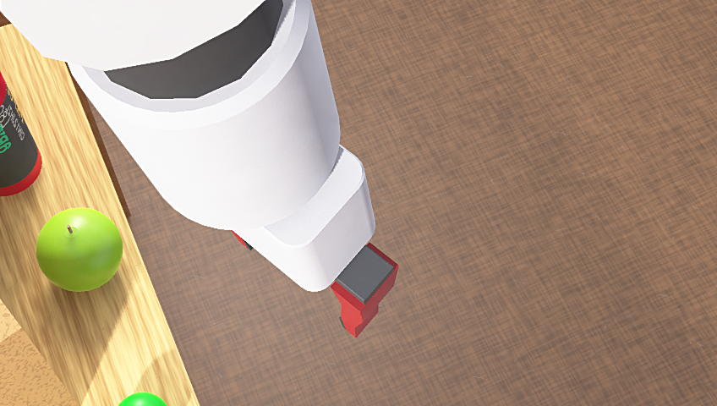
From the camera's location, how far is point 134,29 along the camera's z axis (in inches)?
7.21

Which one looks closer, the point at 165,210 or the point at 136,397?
the point at 136,397

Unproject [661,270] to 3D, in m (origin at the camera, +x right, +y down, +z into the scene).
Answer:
(0.504, 0.112, 1.737)

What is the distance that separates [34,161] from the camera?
88.7 centimetres

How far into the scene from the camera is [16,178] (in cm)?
87.6

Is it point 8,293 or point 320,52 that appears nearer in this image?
point 320,52

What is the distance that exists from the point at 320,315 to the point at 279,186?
1413mm

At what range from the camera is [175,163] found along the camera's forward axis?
0.862ft

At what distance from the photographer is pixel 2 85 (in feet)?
2.626

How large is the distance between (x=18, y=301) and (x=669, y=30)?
4.844 ft

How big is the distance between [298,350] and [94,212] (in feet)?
2.854

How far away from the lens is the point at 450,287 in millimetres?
1716

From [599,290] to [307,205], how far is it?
4.820 ft

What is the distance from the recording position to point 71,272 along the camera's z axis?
0.807m

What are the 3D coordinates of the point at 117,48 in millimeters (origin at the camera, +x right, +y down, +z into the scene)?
(-43, -27, 184)

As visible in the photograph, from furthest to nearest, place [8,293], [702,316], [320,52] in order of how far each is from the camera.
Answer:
[702,316], [8,293], [320,52]

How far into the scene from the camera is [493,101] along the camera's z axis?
1.890 m

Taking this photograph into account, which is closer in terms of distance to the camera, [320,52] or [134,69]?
[134,69]

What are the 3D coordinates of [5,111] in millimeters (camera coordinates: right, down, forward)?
(-275, -71, 813)

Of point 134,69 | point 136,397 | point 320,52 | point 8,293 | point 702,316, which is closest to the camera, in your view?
point 134,69

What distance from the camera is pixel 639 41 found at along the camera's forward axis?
195.9 cm

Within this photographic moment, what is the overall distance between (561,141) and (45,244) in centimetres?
121.2

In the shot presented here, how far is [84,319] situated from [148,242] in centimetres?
91.4
